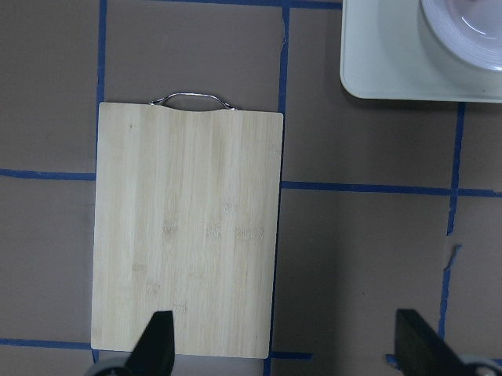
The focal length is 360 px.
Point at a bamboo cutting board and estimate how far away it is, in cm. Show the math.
Pixel: (187, 180)
Endpoints: (178, 353), (191, 112)
Span in pixels = sqrt((191 - 178)^2 + (353 - 112)^2) = 241 px
True span ≈ 32.8 cm
Distance = focal length * true span / span in pixels = 360 * 32.8 / 241 = 49.0 cm
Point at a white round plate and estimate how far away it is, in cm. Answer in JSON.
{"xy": [467, 25], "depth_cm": 47.9}
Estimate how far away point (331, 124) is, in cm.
48.9
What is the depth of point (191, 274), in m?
0.492
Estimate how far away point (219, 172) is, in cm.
48.4
